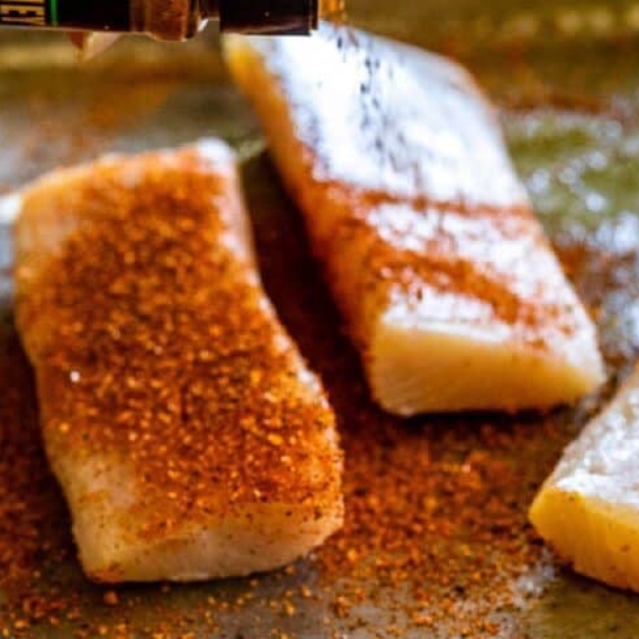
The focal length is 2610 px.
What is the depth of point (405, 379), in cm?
61.9
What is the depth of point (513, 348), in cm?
61.2
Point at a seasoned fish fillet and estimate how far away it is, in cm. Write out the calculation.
Pixel: (168, 373)
Edges: (98, 160), (233, 572)
Size in the image = √((233 − 98)² + (572 − 160)²) = 434 px
Actual size ≈ 10.0 cm
Depth = focal length × actual size / size in the image = 2610 × 10.0 / 434 = 60.1 cm
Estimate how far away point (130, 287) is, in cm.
62.8
